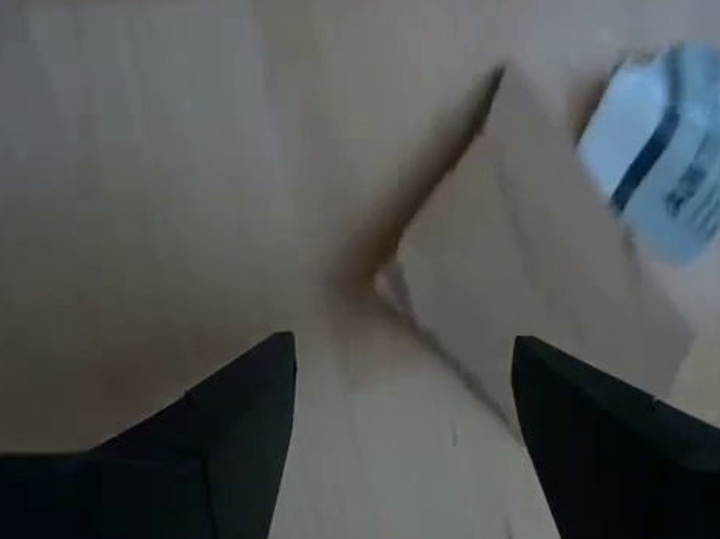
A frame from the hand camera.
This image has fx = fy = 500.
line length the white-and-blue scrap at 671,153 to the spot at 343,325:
14.9 cm
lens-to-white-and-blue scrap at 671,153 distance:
19.2 cm
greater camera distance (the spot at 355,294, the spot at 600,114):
the spot at 600,114
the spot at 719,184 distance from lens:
20.5 cm
